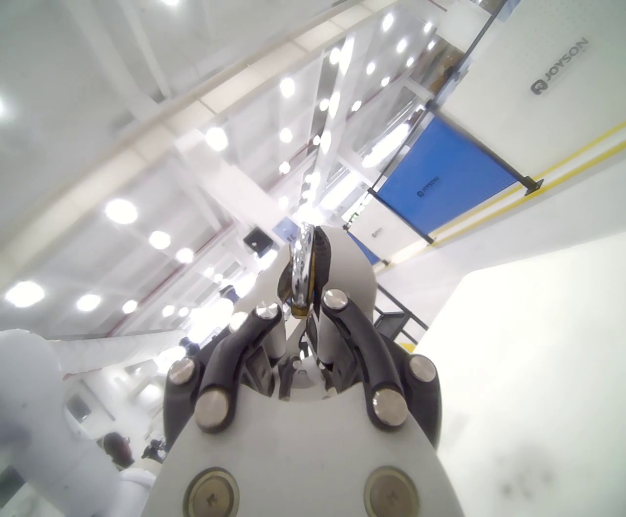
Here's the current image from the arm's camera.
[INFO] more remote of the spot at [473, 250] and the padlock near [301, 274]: the spot at [473, 250]
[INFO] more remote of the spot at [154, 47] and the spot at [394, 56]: the spot at [394, 56]
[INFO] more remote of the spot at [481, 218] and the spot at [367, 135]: the spot at [367, 135]
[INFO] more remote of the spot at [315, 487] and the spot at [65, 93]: the spot at [65, 93]
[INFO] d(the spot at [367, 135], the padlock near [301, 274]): 6.5 meters
